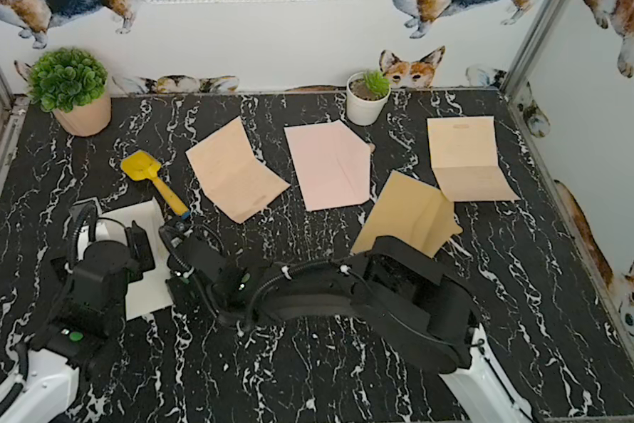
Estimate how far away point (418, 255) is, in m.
0.576
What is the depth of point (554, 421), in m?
0.815
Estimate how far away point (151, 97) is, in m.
1.254
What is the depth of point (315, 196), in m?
1.058
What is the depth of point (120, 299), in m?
0.666
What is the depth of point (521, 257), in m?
0.977
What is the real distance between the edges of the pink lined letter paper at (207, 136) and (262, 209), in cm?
18.1
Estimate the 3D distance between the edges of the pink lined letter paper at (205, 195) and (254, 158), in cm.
13.0
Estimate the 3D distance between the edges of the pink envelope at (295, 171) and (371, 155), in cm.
16.2
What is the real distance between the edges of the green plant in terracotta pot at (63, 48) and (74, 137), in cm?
19.6
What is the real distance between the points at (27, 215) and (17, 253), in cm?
8.4
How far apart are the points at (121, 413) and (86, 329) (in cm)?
25.5
